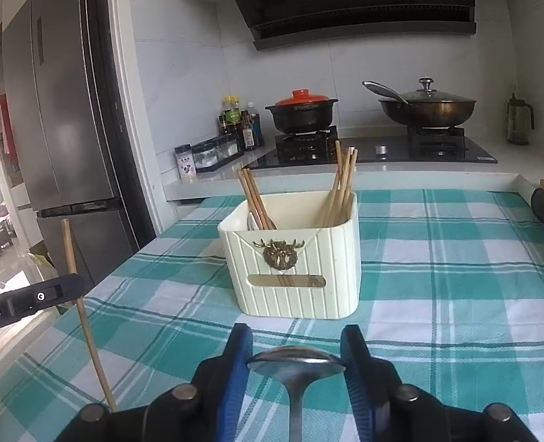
camera to the spot at 262,165 distance pls
I need it in cm. Reply in plain English.
Somewhere near 96.5 cm.
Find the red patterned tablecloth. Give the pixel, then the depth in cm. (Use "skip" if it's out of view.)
skip
Locate a metal spoon and estimate the distance from the camera (cm). (Use "skip" if it's out of view.)
295,366, 11.1 cm
How much distance separates the camera from the spot at 516,344? I need it in cm. Reply in plain English.
Around 25.2 cm.
Check whether the camera can see a brass deer head badge.
Yes
Point to the red lid, then give the depth in cm. (Use "skip" if it's out of view.)
302,99, 99.3 cm
